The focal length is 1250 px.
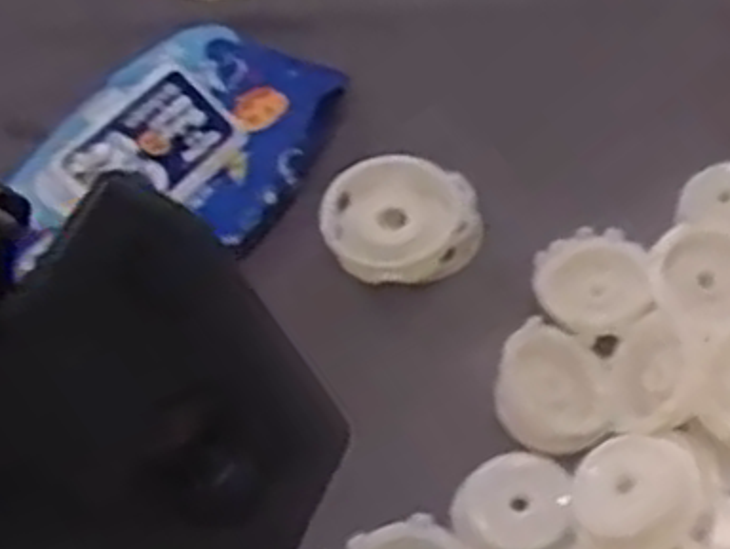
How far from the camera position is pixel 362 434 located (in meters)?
0.62

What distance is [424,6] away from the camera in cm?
71.8

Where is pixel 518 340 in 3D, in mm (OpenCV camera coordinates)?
(67, 29, 545)

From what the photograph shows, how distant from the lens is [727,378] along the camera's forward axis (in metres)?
0.51

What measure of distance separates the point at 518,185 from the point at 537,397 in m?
0.23

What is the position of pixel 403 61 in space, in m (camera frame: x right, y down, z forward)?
(0.023, -0.124, 0.728)

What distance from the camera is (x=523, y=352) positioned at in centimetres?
54.4

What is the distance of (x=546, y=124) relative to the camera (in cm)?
73.0

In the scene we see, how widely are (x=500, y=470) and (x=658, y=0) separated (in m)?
0.34

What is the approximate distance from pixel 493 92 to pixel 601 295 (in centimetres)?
20.8

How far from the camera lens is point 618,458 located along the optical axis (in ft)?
1.61

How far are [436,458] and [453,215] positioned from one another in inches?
4.86

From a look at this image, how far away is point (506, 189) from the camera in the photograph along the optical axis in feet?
2.43

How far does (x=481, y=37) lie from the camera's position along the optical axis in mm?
727

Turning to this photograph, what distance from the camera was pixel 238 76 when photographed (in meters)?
0.66

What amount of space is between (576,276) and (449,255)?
0.202 ft

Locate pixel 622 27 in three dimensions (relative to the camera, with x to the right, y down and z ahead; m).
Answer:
(0.151, -0.146, 0.720)
